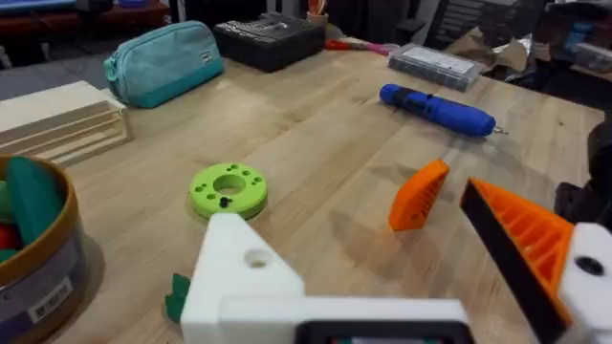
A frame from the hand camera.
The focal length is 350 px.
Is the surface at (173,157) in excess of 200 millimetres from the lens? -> yes
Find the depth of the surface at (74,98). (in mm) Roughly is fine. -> ~462 millimetres
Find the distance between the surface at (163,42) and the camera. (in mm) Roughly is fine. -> ~574 millimetres
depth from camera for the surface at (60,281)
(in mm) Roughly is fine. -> ~251 millimetres
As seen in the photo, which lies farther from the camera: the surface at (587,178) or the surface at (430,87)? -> the surface at (430,87)
